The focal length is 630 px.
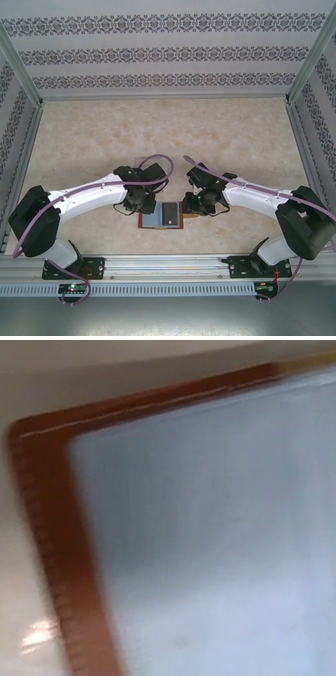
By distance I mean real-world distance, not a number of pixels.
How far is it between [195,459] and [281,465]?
1.8cm

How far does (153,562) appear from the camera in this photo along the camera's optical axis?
5.58 inches

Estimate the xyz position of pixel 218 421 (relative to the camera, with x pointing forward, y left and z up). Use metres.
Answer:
(0.131, -0.010, 0.018)

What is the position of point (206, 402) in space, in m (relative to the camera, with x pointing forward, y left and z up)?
(0.132, -0.008, 0.022)

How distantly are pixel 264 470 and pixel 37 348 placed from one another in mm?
54

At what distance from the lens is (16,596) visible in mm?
147

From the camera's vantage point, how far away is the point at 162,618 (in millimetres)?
146

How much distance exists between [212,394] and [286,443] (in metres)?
0.019

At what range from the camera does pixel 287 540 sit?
0.443ft

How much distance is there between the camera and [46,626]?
150 millimetres

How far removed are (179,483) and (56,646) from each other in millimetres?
52

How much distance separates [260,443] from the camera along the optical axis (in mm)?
130

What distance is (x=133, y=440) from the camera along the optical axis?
135 millimetres

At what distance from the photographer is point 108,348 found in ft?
0.437

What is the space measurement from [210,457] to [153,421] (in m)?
0.014

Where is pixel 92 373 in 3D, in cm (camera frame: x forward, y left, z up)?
(13.4, 1.6, 2.9)

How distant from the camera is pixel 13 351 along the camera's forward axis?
0.435 ft
